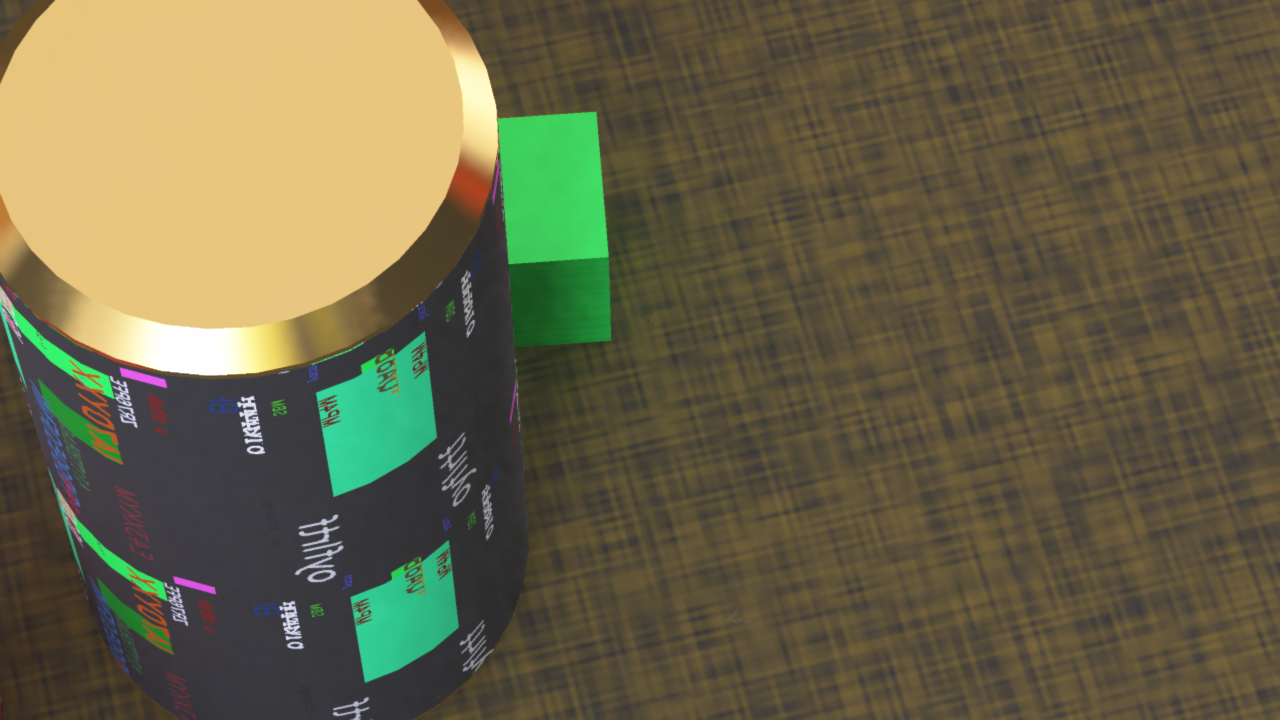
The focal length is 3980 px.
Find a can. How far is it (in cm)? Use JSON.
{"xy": [269, 343], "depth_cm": 47.5}
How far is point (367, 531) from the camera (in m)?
0.52
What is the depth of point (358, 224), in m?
0.48
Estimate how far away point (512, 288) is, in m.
0.60
